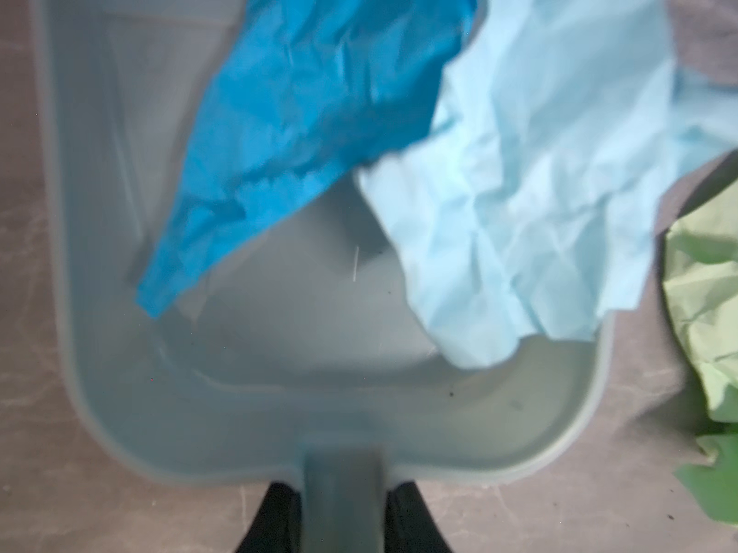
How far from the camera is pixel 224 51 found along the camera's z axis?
7.1 cm

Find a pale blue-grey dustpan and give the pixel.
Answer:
(294, 383)

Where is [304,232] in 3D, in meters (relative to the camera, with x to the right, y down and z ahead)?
(-0.018, -0.012, 0.084)

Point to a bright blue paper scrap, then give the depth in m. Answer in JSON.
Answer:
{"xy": [318, 120], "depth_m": 0.059}

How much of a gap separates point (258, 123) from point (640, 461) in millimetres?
171

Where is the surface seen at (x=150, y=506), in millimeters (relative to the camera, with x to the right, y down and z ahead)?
(-70, 68, 93)

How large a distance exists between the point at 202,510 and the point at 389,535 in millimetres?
65

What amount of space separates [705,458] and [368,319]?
0.483 ft

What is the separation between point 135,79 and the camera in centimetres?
6.9

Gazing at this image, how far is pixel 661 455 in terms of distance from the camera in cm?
13.0

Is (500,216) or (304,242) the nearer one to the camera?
(500,216)

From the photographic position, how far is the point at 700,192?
10.9 centimetres

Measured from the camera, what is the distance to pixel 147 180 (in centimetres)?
7.5

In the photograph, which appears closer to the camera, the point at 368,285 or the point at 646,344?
the point at 368,285

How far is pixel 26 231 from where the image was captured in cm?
7.2

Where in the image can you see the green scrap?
(735, 311)

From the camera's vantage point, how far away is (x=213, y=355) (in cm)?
8.8

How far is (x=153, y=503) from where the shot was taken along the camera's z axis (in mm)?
93

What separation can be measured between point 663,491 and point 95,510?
0.672ft

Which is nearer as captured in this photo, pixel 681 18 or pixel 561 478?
pixel 681 18
